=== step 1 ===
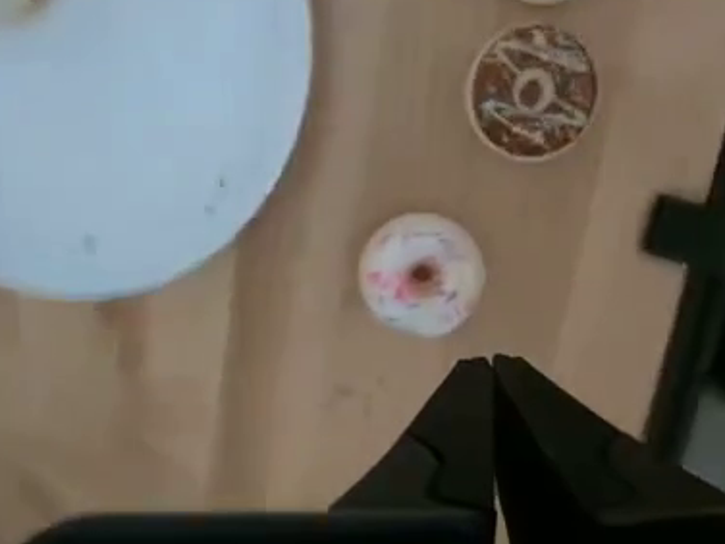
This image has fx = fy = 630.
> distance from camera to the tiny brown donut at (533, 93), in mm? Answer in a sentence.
I'd estimate 226 mm.
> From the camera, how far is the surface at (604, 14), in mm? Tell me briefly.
227 mm from the camera.
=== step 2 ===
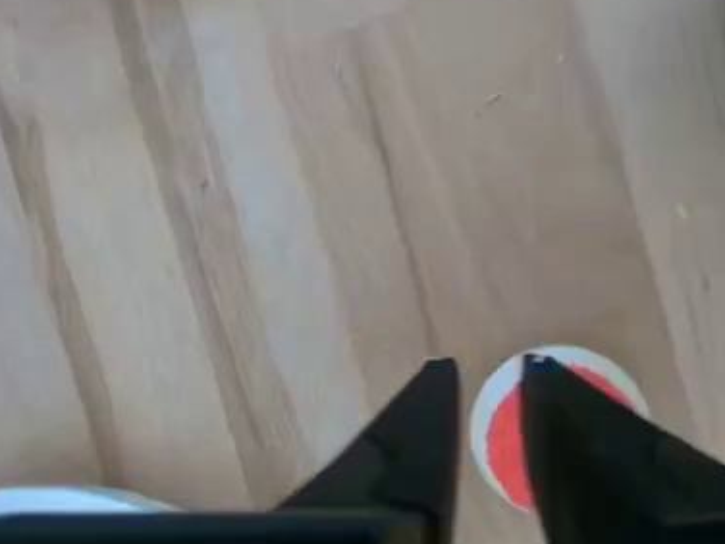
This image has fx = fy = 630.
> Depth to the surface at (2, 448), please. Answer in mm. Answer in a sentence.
I'd estimate 222 mm.
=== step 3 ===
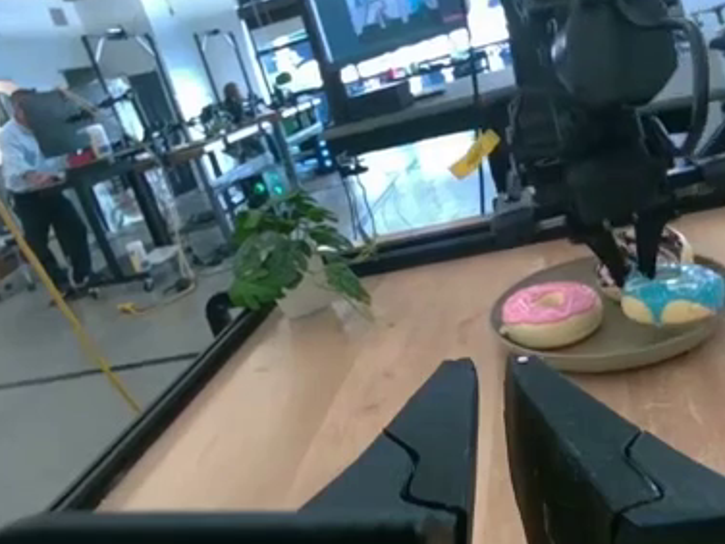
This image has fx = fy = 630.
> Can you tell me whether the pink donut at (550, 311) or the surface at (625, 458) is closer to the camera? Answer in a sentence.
It looks like the surface at (625, 458) is nearer.
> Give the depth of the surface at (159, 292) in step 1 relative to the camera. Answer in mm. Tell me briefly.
Close to 283 mm.
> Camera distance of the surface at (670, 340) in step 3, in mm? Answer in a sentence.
I'd say 420 mm.
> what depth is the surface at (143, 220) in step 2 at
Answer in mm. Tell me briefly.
Estimated at 209 mm.
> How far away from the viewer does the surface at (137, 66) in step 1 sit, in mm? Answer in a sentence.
The depth is 241 mm.
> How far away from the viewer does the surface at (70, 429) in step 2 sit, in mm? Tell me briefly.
Around 217 mm.
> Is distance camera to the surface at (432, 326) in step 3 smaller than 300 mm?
No
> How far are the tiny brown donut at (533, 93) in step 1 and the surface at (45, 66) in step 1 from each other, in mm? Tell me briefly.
About 183 mm.
